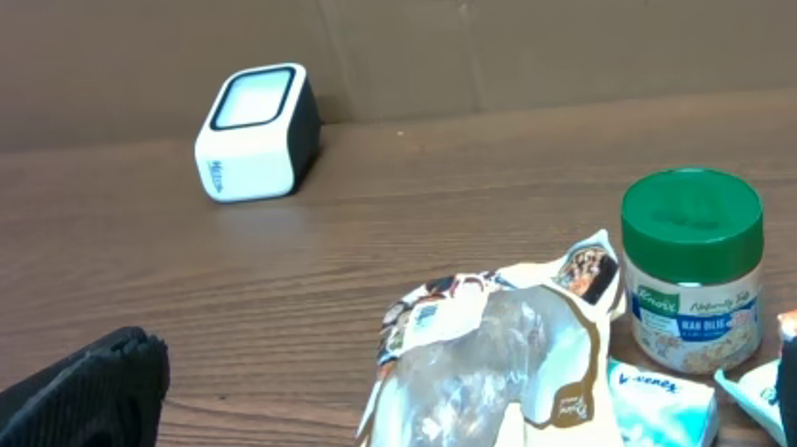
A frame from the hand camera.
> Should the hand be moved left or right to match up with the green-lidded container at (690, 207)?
right
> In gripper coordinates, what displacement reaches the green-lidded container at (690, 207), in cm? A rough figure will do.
10 to the right / 8 down / 18 forward
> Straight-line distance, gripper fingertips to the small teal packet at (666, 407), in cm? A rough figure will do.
20
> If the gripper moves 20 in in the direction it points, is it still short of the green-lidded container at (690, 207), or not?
no
